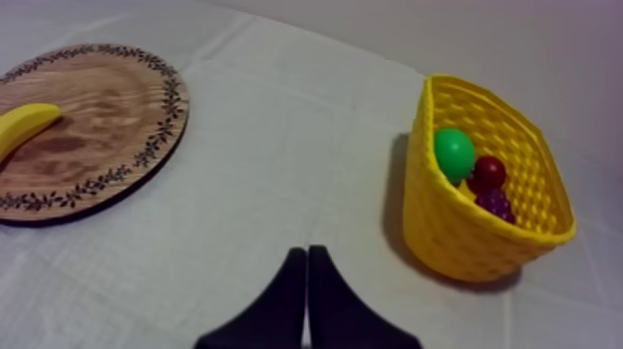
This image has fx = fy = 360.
camera-to-spot at (513, 137) distance = 42 centimeters.
camera-to-spot at (211, 136) distance = 37 centimeters.
camera-to-spot at (584, 297) distance = 36 centimeters.
camera-to-spot at (221, 204) distance = 32 centimeters.
